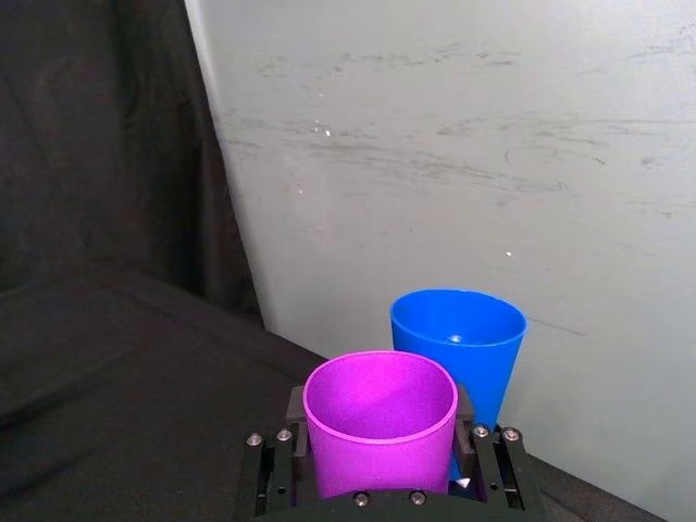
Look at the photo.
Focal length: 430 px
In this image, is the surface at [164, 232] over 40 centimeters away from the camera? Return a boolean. true
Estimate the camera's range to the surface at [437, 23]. around 52.1 centimeters
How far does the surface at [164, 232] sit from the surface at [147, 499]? around 58.8 centimeters
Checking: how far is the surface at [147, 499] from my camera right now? around 32.4 centimeters
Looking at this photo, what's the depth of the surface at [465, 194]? around 58.2 centimeters
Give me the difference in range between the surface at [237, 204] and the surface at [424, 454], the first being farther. around 84.0 centimeters
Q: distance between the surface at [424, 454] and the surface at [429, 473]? around 1.0 centimeters
